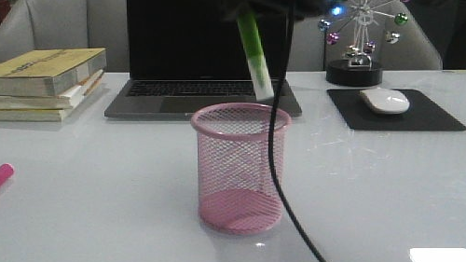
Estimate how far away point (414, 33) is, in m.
1.043
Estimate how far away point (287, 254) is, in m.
0.388
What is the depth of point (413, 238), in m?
0.409
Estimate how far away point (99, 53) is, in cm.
83.5
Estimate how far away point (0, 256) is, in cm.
38.8
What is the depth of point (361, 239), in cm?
40.9
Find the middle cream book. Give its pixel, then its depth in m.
(67, 98), 0.697 m
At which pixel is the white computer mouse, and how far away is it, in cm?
(385, 101), 69.2 cm
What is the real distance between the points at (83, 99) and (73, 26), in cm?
55.1
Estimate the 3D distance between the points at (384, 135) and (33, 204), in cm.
45.5
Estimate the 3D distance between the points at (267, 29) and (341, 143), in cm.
34.9
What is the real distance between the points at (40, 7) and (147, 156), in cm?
83.4
